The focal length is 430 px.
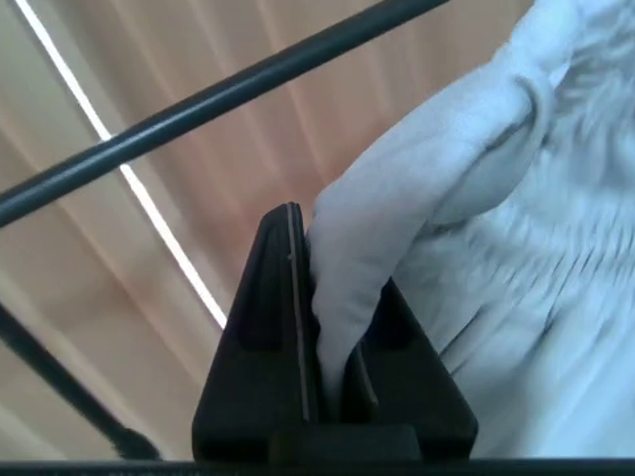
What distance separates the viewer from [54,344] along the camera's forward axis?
0.637 m

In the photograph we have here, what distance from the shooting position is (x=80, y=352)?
0.661 m

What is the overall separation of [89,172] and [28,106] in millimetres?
315

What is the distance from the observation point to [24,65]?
466mm

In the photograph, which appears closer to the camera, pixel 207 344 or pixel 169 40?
pixel 169 40

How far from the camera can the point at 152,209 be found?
23.62 inches

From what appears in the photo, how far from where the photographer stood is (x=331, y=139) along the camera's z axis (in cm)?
65.6

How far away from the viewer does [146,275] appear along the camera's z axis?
653mm

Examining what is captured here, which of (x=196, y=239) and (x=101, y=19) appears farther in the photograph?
(x=196, y=239)

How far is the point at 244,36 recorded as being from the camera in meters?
0.544

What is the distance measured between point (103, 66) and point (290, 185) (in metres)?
0.305

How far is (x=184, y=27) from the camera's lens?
1.691 feet

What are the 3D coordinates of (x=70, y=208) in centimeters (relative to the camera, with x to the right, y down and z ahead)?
(-34.6, -4.2, 56.3)

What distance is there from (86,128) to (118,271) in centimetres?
22.2

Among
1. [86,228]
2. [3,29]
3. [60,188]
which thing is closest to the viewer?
[60,188]

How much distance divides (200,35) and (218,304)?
0.425 meters

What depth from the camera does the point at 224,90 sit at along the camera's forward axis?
29.2 centimetres

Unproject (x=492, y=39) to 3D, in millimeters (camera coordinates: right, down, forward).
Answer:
(269, -310, 690)

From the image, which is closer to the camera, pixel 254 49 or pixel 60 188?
pixel 60 188

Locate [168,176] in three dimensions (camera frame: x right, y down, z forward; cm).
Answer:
(-21.3, -8.8, 58.7)

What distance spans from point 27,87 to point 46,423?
0.595 metres

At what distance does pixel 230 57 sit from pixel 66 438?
74.5 cm

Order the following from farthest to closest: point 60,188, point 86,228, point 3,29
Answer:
point 86,228
point 3,29
point 60,188
